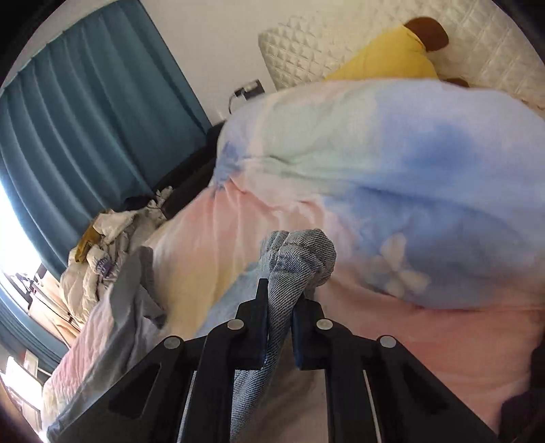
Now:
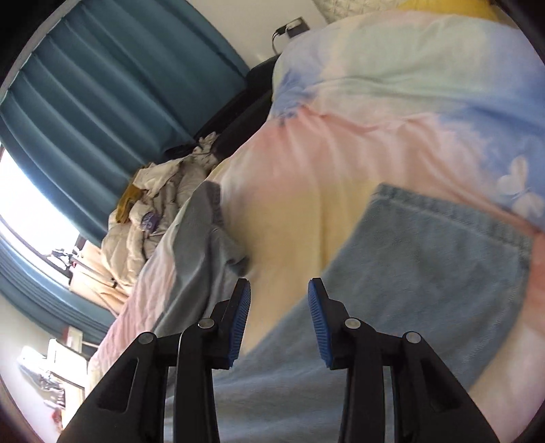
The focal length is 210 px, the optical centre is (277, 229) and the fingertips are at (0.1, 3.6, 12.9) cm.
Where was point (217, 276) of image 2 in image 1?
[138, 327]
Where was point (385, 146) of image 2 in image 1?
[279, 226]
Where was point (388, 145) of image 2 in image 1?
[280, 226]
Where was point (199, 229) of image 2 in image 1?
[128, 288]
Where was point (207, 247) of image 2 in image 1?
[132, 303]
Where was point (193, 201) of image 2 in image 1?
[127, 264]
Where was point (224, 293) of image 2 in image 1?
[147, 341]
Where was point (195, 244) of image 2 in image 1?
[125, 299]
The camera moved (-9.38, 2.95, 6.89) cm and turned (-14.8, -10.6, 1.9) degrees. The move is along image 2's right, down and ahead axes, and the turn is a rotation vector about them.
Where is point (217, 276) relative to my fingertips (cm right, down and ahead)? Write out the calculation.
In image 1: (138, 327)
Lens distortion: too large to triangulate
Depth ≈ 27.8 cm
Right of the camera ≈ -8.3 cm
Down from the camera ≈ 6.5 cm
Offset = (right, down, depth) - fingertips = (-8.3, 6.5, 27.8) - (0.1, 3.6, 12.9) = (-8.4, 2.9, 14.9) cm
Would the fingertips close on that exact spot? no
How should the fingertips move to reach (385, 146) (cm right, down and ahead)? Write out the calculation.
In image 1: (279, 226)
Lens distortion: too large to triangulate
Depth ≈ 25.8 cm
Right of the camera ≈ 15.7 cm
Down from the camera ≈ -12.0 cm
Offset = (right, down, depth) - fingertips = (15.7, -12.0, 25.8) - (0.1, 3.6, 12.9) = (15.6, -15.6, 12.9) cm
Would the fingertips close on that exact spot? no
